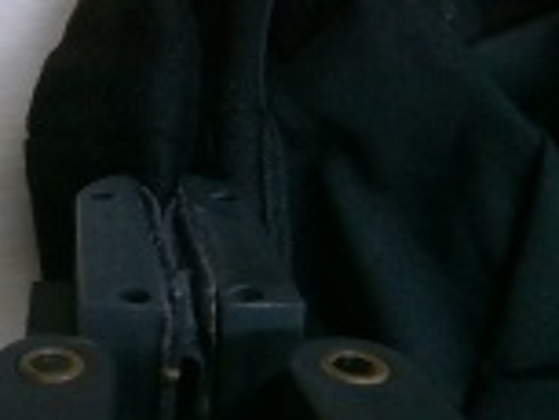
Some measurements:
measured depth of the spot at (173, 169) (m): 0.111
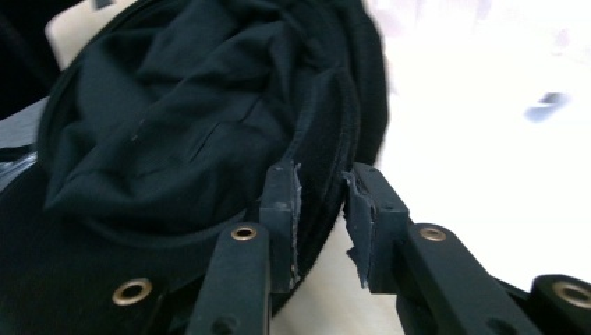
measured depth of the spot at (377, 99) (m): 0.168
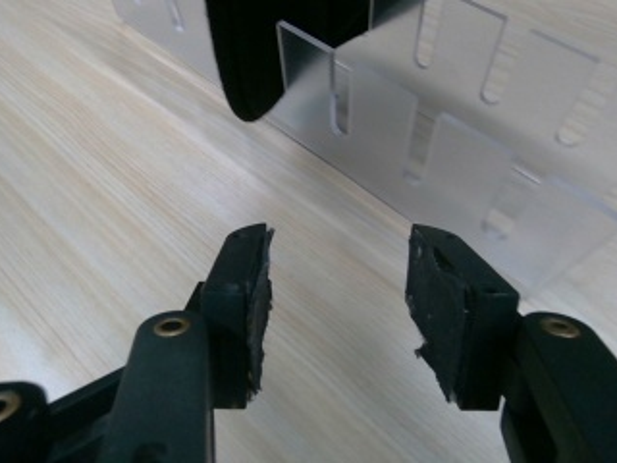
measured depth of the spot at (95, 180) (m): 0.212
